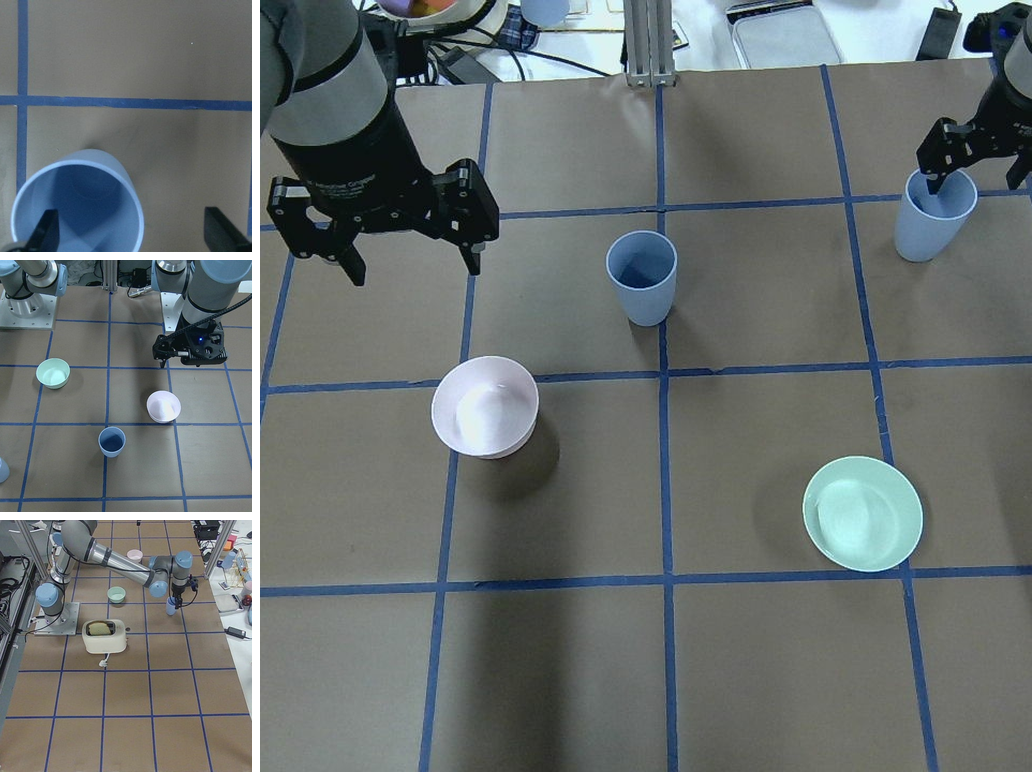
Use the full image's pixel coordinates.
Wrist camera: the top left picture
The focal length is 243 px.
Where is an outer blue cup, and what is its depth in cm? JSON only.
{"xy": [78, 205], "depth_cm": 22.7}
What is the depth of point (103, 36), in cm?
23.7
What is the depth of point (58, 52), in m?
0.24
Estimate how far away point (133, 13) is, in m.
0.23
